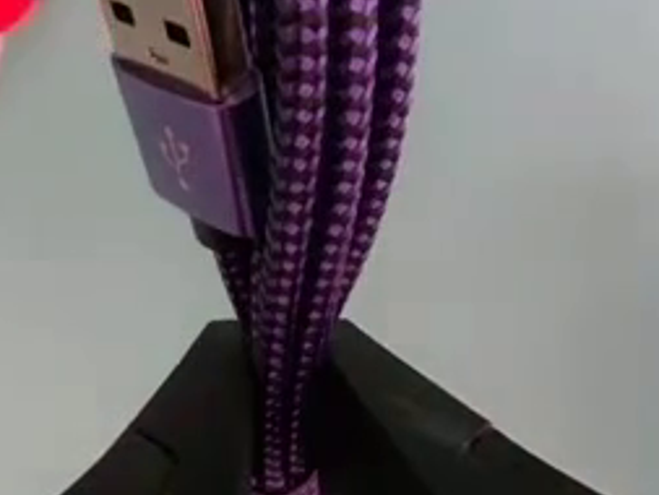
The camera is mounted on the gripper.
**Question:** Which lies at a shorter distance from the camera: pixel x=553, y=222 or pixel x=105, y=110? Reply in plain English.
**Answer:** Looking at pixel x=553, y=222 and pixel x=105, y=110, the camera sits closer to pixel x=105, y=110.

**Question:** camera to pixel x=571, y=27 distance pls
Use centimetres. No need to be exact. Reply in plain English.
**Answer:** From the look of it, pixel x=571, y=27 is 26 cm from the camera.

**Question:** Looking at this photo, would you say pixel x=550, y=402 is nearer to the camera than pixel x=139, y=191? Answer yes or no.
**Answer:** No

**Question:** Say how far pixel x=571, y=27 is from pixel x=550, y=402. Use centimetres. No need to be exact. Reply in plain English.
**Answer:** The actual distance between pixel x=571, y=27 and pixel x=550, y=402 is close to 12 cm.

